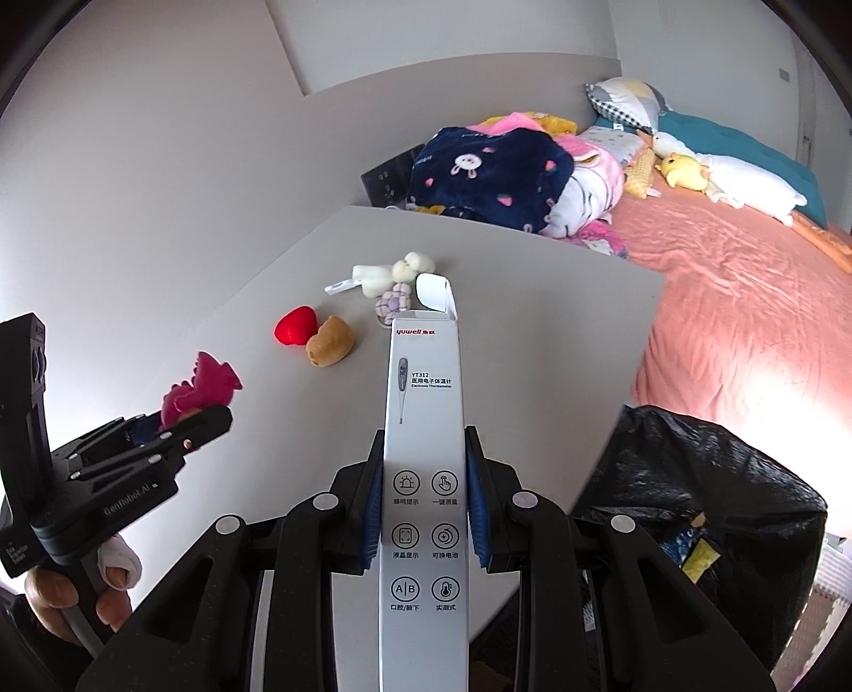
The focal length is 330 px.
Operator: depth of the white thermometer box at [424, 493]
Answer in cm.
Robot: Estimated at 9.3 centimeters.
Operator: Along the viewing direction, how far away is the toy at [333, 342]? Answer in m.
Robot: Its depth is about 0.264 meters.
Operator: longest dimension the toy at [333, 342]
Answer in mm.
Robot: Roughly 46 millimeters at its longest.
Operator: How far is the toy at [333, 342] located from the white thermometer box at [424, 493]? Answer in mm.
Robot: The distance is about 195 millimeters.
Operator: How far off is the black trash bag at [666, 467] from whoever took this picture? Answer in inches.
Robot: Close to 11.0 inches.
